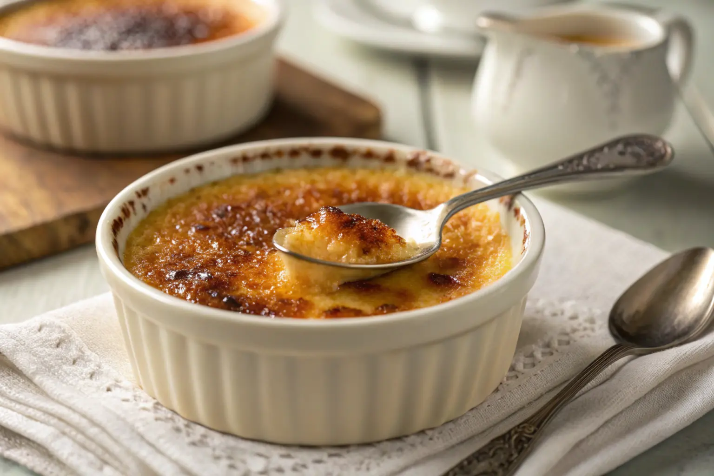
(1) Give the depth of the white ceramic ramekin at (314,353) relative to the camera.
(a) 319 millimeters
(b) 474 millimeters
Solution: a
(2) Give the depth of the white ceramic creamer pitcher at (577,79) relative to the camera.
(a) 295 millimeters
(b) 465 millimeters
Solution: b
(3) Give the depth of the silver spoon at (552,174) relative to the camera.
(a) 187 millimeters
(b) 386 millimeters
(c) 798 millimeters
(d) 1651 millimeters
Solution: b
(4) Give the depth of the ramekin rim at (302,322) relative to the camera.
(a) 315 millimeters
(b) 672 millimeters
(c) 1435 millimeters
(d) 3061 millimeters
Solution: a
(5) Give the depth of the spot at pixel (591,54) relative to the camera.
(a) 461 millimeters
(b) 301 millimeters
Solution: a
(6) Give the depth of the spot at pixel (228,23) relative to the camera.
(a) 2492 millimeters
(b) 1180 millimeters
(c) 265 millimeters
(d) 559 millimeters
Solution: d
